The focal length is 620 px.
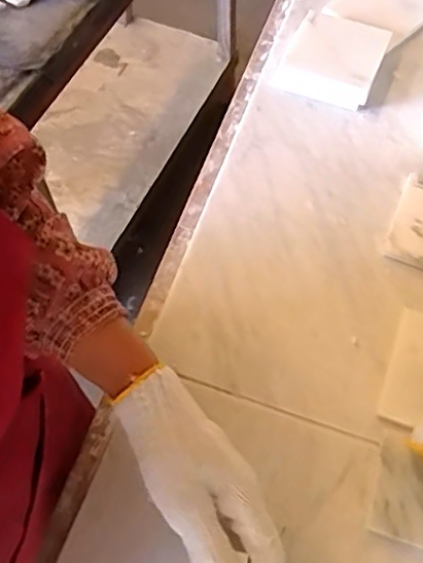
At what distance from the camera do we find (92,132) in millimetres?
1541

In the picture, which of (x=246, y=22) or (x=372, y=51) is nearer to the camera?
(x=372, y=51)

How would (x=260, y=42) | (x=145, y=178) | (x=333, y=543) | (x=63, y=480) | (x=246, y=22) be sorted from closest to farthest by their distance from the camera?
1. (x=333, y=543)
2. (x=63, y=480)
3. (x=260, y=42)
4. (x=145, y=178)
5. (x=246, y=22)

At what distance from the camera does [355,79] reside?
659 mm

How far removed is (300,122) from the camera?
683 mm

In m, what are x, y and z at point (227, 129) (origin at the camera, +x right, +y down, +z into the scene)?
(0.019, -0.175, 0.706)

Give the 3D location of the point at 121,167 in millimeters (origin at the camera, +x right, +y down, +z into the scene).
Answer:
(-216, -275, 1478)

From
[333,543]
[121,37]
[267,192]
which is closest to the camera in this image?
[333,543]

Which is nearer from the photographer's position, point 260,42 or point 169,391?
point 169,391

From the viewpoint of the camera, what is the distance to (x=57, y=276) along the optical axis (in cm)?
39.8

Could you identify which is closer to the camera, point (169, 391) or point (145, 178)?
point (169, 391)

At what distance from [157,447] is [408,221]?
1.149 ft

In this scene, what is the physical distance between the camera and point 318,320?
0.575 metres

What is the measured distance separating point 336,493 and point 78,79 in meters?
1.384

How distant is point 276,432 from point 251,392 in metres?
0.038

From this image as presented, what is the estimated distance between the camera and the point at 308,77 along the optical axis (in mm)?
690

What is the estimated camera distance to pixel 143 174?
57.27 inches

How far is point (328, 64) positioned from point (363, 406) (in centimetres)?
36.6

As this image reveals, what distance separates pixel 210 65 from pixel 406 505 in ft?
4.594

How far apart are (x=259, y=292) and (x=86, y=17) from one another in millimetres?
557

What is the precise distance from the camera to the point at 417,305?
22.39 inches

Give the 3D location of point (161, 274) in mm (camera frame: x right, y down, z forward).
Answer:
(-50, -7, 616)

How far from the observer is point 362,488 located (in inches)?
20.10
